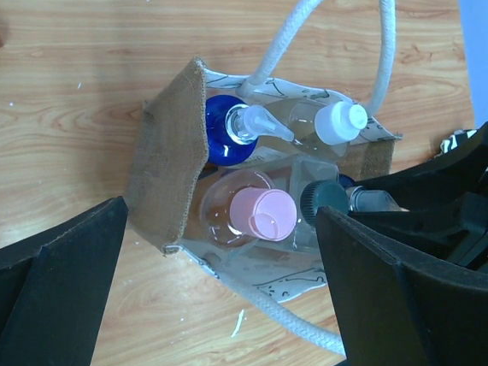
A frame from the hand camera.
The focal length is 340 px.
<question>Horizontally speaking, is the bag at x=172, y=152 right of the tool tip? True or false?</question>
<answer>false</answer>
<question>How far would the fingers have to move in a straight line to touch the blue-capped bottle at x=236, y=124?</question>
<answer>Roughly 8.7 centimeters.</answer>
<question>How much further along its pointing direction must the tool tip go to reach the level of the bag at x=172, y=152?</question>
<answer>It's 10.6 centimeters.</answer>
